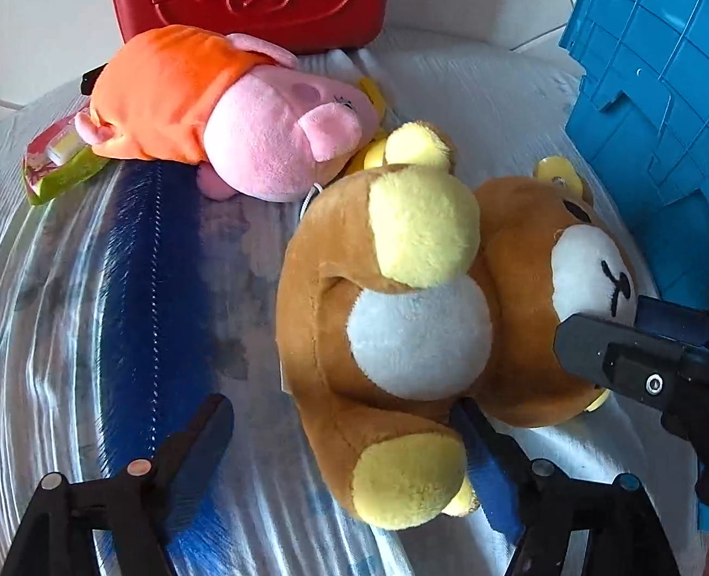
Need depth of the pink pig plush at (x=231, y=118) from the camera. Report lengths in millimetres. 142 mm from the camera.
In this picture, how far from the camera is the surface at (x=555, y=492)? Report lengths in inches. The depth is 2.3 in.
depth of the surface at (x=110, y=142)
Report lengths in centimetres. About 15.0 cm from the camera.
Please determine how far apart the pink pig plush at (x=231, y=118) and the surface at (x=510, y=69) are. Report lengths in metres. Around 0.475 m, point to point.
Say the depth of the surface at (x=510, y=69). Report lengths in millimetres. Approximately 397 mm.
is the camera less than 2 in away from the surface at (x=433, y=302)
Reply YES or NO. NO
